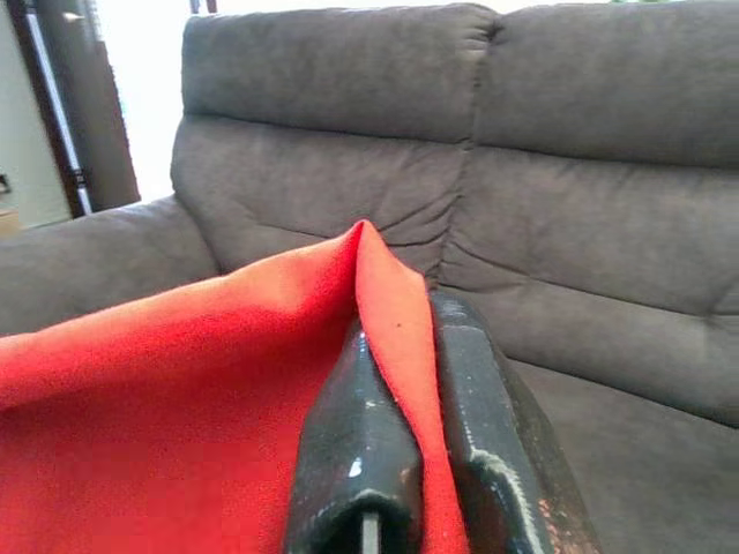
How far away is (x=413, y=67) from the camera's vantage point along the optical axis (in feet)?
2.460

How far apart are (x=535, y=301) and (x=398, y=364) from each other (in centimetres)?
67.8

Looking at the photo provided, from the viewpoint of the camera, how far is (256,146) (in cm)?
91.3

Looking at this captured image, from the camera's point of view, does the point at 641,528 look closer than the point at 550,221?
Yes

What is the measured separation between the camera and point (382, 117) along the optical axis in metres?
0.803

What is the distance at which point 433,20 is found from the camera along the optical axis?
2.423 ft

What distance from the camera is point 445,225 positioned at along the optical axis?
30.71 inches

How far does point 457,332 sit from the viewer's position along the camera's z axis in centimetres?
7.0

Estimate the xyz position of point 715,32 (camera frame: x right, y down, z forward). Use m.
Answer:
(0.414, -0.283, 0.562)

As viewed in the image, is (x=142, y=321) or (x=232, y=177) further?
(x=232, y=177)

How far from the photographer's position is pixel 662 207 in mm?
619

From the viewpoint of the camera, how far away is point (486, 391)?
2.37 inches

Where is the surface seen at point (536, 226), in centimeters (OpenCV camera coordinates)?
(24.7, -6.3, 69.3)

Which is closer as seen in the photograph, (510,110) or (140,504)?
(140,504)

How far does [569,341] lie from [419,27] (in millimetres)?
533

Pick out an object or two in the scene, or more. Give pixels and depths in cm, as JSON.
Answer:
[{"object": "red fabric", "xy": [388, 300], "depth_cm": 7.3}]

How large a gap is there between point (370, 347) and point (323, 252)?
0.026m

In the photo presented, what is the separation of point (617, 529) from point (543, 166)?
0.474 meters
